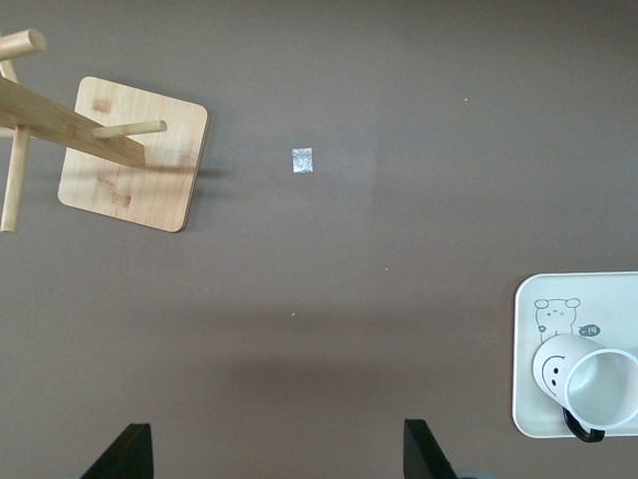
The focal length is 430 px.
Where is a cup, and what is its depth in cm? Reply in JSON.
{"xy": [598, 383], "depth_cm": 54.3}
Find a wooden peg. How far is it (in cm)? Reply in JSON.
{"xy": [21, 138], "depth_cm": 31.7}
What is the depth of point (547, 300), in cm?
55.2
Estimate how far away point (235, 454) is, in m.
0.575
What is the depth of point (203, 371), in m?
0.564
